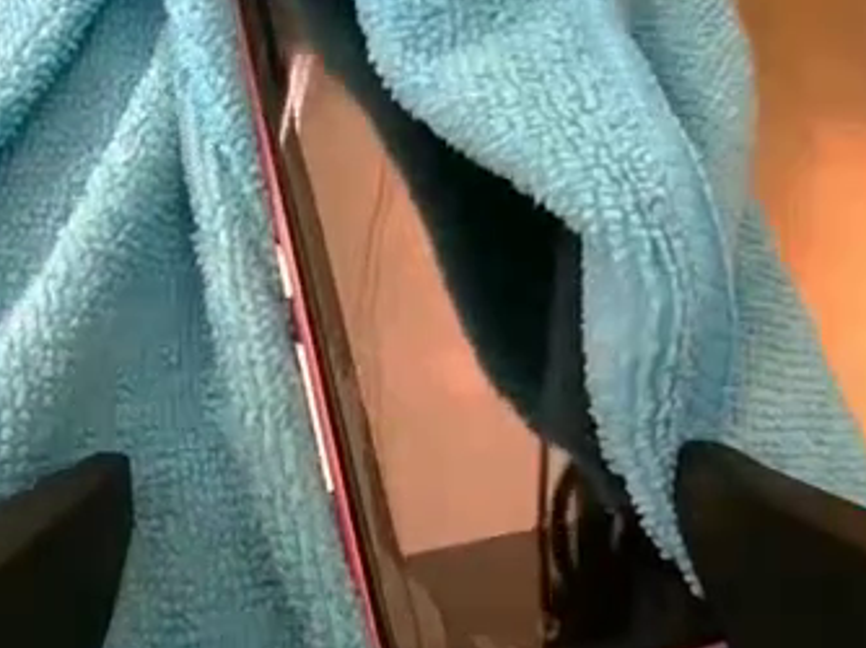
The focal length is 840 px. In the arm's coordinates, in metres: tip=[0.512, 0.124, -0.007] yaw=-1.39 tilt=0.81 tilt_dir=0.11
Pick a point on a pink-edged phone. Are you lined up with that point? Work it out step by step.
Pink-edged phone: pixel (442, 428)
Spot straight below the gripper: (408, 489)
Error right in the image ≈ 0.003 m
Error up in the image ≈ 0.008 m
Image right, in the arm's axes = (cos(yaw), sin(yaw)) = (cos(-1.39), sin(-1.39)) = (0.180, -0.984)
Image up, in the arm's axes = (-sin(yaw), cos(yaw)) = (0.984, 0.180)
Move = error right × image right + error up × image up = 0.003 × (0.180, -0.984) + 0.008 × (0.984, 0.180) = (0.008, -0.002) m
Goal = tip + move = (0.512, 0.124) + (0.008, -0.002) = (0.520, 0.122) m
Length of the move = √(0.008² + (-0.002)²) = 0.008 m
Lined up (within 0.02 m)? 0.008 < 0.02, so yes
